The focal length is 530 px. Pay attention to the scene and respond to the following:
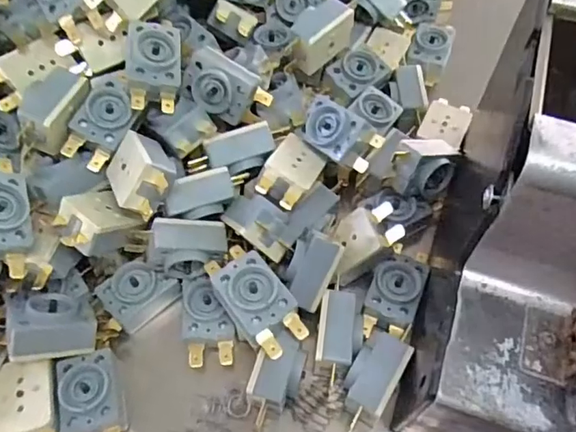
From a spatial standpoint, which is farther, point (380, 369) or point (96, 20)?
point (96, 20)

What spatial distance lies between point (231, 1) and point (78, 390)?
23.0cm

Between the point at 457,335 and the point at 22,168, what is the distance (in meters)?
0.222

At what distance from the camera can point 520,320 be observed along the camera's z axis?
199 mm

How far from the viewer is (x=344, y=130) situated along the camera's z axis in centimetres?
27.9

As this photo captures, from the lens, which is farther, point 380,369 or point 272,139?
point 272,139

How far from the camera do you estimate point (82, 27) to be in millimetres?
280

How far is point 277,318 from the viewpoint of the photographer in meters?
0.239

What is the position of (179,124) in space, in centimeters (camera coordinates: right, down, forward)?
(-5.6, -4.7, 27.2)

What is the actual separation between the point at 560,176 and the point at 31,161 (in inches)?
9.47

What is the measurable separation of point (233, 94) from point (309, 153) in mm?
52

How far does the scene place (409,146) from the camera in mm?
283

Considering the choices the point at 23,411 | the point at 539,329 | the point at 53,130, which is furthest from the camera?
the point at 53,130

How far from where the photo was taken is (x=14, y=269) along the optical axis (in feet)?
0.786

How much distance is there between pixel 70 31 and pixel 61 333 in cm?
15.7

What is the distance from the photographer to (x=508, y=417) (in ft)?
0.597

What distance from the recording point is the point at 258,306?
237mm

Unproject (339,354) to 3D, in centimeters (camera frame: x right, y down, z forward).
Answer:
(2.4, 6.5, 24.7)

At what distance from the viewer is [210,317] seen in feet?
0.864

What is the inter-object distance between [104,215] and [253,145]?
0.084m

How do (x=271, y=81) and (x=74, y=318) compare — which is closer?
(x=74, y=318)

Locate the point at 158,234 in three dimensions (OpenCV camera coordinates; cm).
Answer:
(-6.4, 0.9, 25.9)

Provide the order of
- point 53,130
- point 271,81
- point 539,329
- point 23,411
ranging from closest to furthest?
point 539,329 < point 23,411 < point 53,130 < point 271,81
